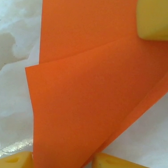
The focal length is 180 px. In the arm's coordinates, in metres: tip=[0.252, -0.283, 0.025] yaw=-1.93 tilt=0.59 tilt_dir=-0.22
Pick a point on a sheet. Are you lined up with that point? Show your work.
Sheet: pixel (91, 100)
Going straight down, the gripper lands at: (64, 157)
Gap right in the picture ≈ 0.016 m
Gap up in the picture ≈ 0.033 m
Picture right, in the arm's axes = (cos(yaw), sin(yaw)) = (cos(-1.93), sin(-1.93)) = (-0.352, -0.936)
Picture up, in the arm's axes = (-sin(yaw), cos(yaw)) = (0.936, -0.352)
Move = gap right · picture right + gap up · picture up = 0.016 · (-0.352, -0.936) + 0.033 · (0.936, -0.352) = (0.025, -0.027) m
New position = tip + move = (0.252, -0.283) + (0.025, -0.027) = (0.277, -0.310) m
Distance to move = √(0.025² + (-0.027)²) = 0.037 m
Lined up (within 0.02 m)? 0.037 ≥ 0.02, so no
